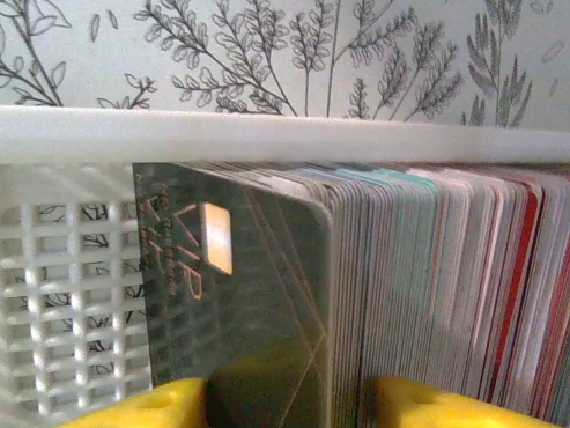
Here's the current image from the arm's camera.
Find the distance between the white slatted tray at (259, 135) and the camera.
0.099 meters
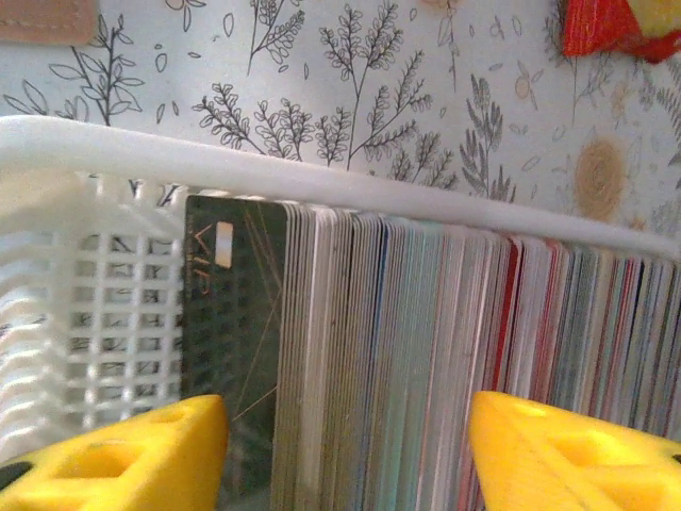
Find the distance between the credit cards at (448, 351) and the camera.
0.109 meters
